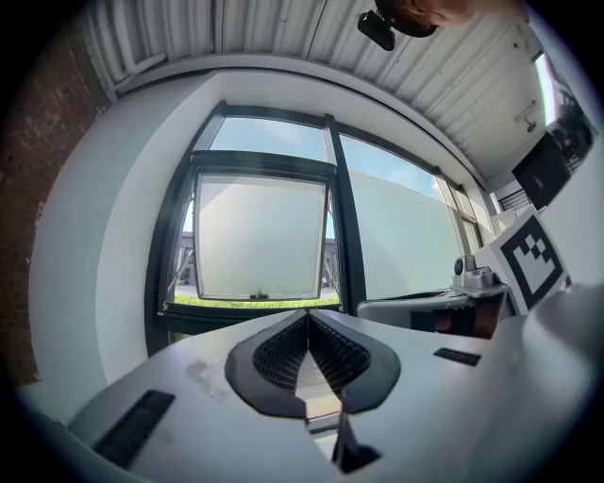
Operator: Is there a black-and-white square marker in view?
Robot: Yes, on the right.
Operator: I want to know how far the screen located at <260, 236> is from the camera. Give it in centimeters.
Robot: Its depth is about 84.2 centimetres.
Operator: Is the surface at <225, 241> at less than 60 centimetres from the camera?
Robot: no
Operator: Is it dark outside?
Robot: No, it's daylight.
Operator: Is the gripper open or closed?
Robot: The gripper looks closed, with its fingertips together.
